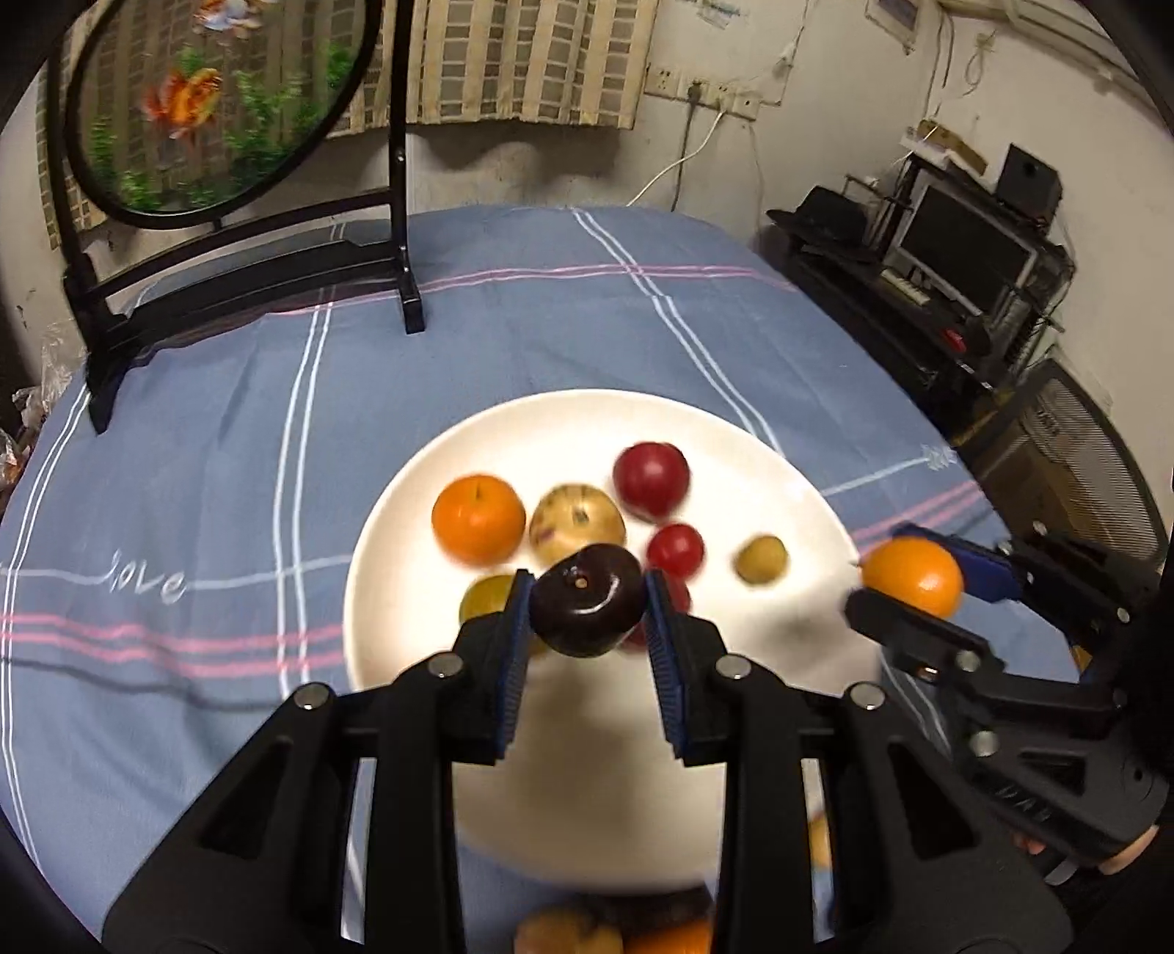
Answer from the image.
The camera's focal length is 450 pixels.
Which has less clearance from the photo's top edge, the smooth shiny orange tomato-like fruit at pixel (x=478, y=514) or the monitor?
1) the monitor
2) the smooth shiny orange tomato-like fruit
1) the monitor
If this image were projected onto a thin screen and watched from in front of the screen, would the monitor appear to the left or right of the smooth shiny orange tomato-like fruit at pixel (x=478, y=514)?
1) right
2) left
1) right
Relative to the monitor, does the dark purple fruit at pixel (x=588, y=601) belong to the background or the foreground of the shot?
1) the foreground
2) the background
1) the foreground
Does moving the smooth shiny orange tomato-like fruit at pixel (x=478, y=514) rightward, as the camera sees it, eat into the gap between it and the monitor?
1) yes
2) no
1) yes
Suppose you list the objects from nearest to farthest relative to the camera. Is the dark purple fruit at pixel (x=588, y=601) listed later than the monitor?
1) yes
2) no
2) no
